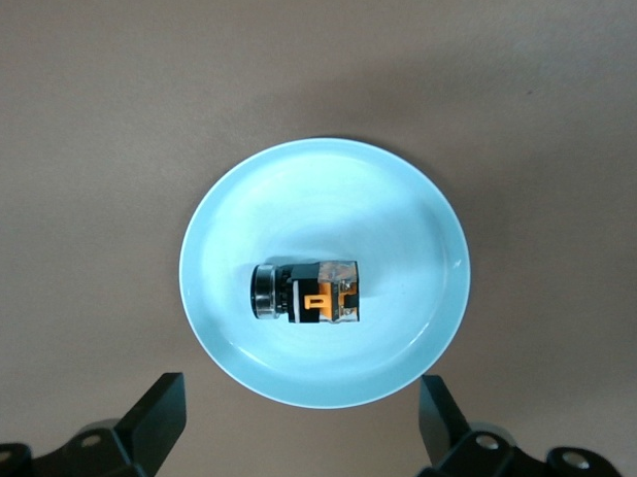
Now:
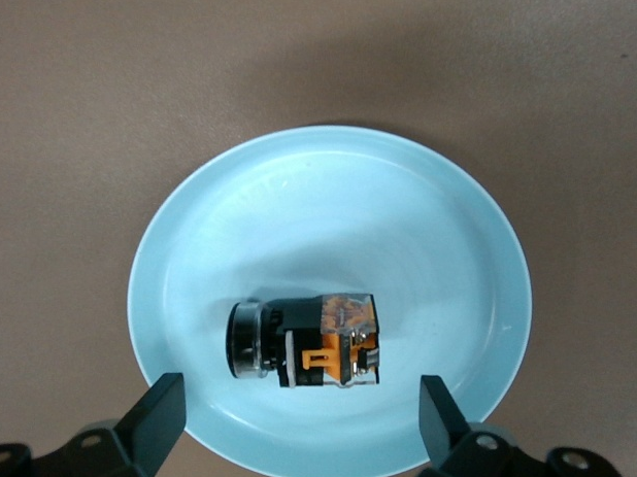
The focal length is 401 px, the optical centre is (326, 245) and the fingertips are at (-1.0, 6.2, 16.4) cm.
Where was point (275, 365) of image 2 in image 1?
[285, 308]
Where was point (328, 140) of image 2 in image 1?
[325, 148]
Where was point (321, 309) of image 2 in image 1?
[318, 268]
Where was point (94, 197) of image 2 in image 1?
[155, 187]
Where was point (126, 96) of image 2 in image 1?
[183, 115]
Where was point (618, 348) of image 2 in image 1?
[535, 306]
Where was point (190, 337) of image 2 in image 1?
[222, 292]
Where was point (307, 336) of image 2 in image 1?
[308, 285]
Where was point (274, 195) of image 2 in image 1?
[286, 187]
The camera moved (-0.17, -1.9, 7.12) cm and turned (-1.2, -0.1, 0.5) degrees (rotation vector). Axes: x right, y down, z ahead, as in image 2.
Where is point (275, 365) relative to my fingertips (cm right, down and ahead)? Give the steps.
Same point in image 1: (285, 308)
Lens distortion: small
Without the rotation = (285, 308) rotated by (1.2, 0.1, -0.5) degrees = (286, 300)
Parallax in y = 300 - 365 = -65 px
Pixels from centre = 300 - 245 = 55 px
Depth = (focal length × move down - pixels from centre × move ahead) / parallax = (401 × (-1.9) - 55 × 7.12) / (-65) = (-761.9 - 391.6) / (-65) = -1153.5 / (-65) = 17.7 cm
Right of the camera = (x - centre x) × depth / focal length = (275 - 326) × 17.7 / 401 = -2.3 cm
Down from the camera = (y - centre y) × depth / focal length = (365 - 245) × 17.7 / 401 = 5.3 cm
Offset = (right, down, depth) - fingertips = (-2.3, 5.3, 17.7) - (-1.0, 6.2, 16.4) = (-1.3, -0.9, 1.3) cm
Between the fingers? maybe
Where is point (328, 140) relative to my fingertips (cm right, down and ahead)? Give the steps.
Same point in image 1: (325, 148)
Lens distortion: small
Without the rotation = (325, 148) rotated by (1.2, 0.1, -0.5) degrees = (325, 139)
Parallax in x = 325 - 328 = -3 px, too small to triangulate
Depth by eye ≈ 16.3 cm
Right of the camera = (x - centre x) × depth / focal length = (328 - 326) × 16.3 / 401 = 0.1 cm
Down from the camera = (y - centre y) × depth / focal length = (140 - 245) × 16.3 / 401 = -4.3 cm
Offset = (right, down, depth) - fingertips = (0.1, -4.3, 16.3) - (-1.0, 6.2, 16.4) = (1.1, -10.5, -0.1) cm
Between the fingers? no
